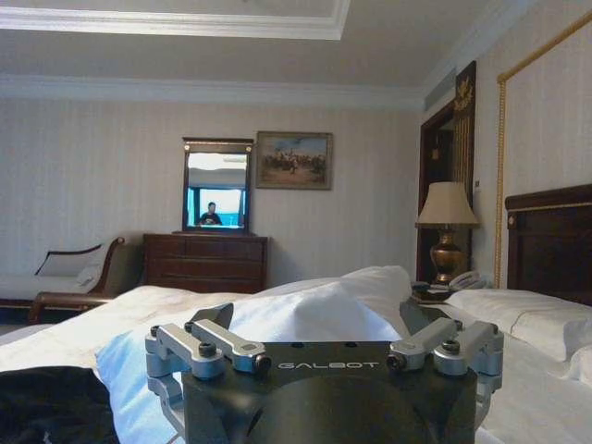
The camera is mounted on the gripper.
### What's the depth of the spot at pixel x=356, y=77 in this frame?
3.61 meters

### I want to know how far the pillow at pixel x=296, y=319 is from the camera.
0.45 meters

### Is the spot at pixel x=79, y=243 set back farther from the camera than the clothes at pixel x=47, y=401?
Yes

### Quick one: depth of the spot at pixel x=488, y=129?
2.46 meters

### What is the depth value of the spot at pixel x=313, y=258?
3.84 meters

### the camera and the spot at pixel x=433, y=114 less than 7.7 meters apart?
Yes

